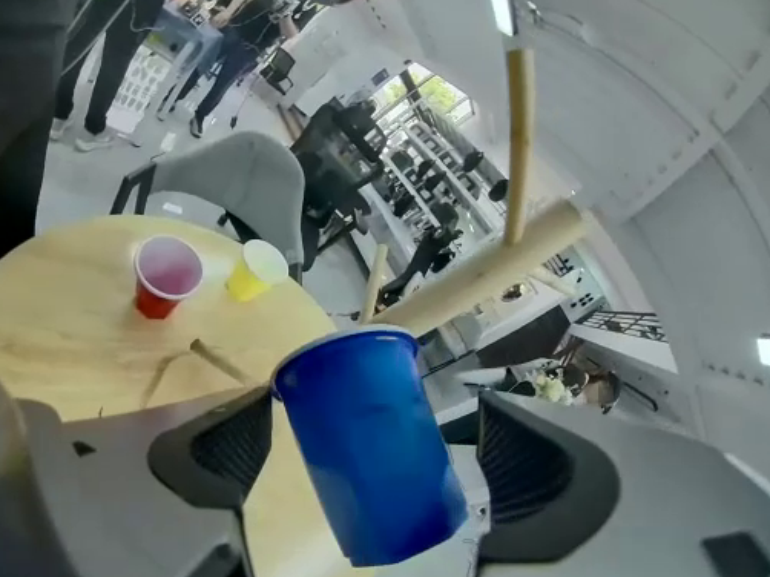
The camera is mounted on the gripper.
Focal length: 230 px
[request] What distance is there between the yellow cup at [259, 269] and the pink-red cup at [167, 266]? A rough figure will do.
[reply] Somewhere around 12 cm.
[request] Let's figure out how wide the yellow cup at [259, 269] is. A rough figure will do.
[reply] Around 6 cm across.
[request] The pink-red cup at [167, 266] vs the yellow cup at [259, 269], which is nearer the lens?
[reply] The pink-red cup, by the look of it.
